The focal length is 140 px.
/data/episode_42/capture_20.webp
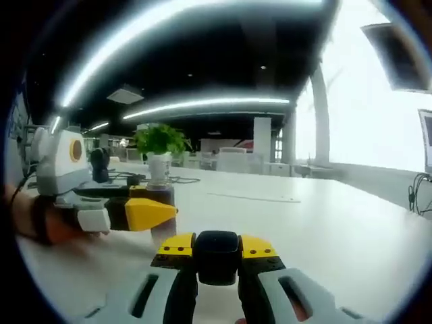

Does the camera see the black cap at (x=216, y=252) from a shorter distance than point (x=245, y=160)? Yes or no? Yes.
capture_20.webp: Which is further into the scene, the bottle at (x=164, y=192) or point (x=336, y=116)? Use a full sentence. Comparing the bottle at (x=164, y=192) with point (x=336, y=116), the object at greater depth is point (x=336, y=116).
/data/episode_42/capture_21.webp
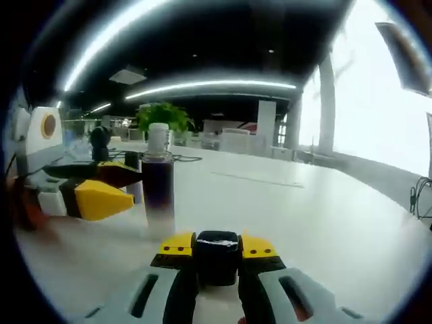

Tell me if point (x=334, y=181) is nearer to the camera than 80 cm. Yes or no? Yes.
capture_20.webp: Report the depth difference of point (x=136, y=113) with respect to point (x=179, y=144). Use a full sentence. Taking point (x=179, y=144) as the reference, point (x=136, y=113) is farther away by 298.2 cm.
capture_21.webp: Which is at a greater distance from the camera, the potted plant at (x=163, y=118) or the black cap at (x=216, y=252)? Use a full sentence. Of the two, the potted plant at (x=163, y=118) and the black cap at (x=216, y=252), the farther is the potted plant.
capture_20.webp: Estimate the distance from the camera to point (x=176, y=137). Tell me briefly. Point (x=176, y=137) sits 81.8 cm from the camera.
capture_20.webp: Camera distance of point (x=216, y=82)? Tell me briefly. The depth of point (x=216, y=82) is 285.6 cm.
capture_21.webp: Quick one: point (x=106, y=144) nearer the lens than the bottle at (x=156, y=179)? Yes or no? No.
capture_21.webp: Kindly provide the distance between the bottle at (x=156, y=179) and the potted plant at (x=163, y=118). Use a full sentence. The distance separating the bottle at (x=156, y=179) and the potted plant at (x=163, y=118) is roughly 71.7 cm.
